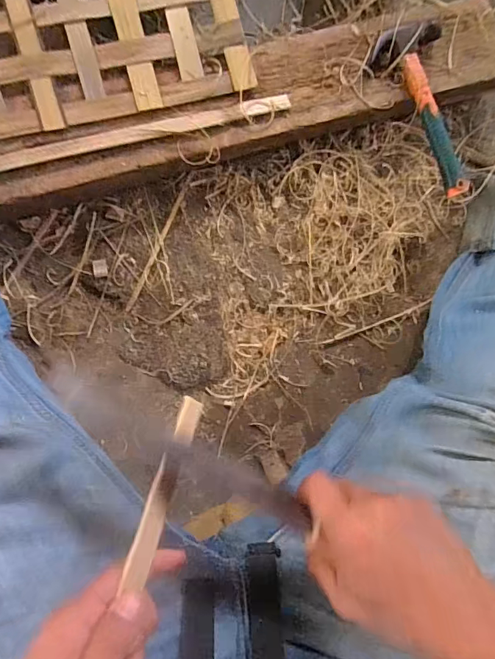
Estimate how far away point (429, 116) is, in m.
0.505
